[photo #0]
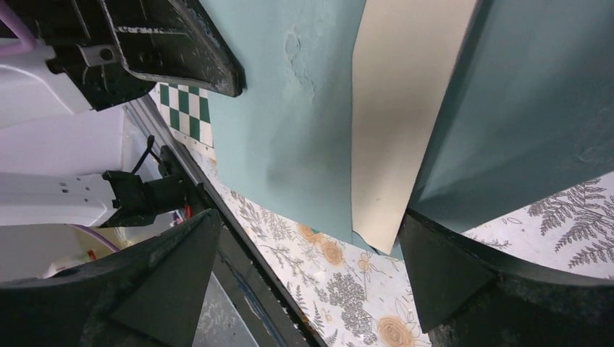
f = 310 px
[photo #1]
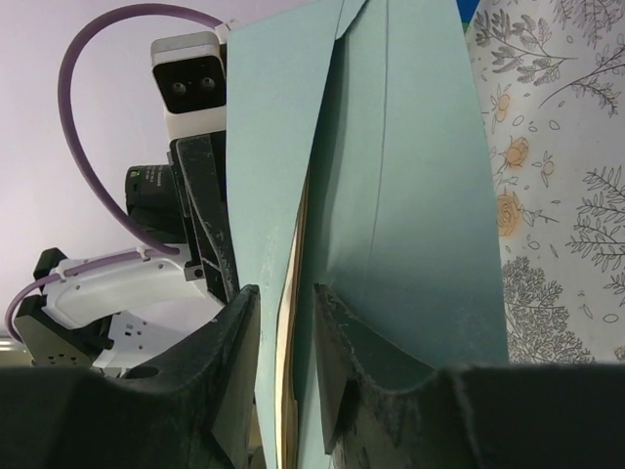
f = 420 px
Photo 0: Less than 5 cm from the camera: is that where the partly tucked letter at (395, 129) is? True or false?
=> False.
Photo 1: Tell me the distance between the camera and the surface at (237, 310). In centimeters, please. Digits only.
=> 11.1
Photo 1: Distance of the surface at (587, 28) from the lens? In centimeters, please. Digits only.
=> 22.3
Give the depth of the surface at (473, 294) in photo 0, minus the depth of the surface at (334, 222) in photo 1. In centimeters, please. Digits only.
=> -6.3
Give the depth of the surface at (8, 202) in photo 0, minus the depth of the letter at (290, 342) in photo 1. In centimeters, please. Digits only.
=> 19.6
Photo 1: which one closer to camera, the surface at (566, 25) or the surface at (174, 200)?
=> surface at (566, 25)
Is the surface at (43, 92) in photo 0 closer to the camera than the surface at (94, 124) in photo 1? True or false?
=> True.
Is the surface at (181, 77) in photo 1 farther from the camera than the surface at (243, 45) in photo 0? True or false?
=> True.
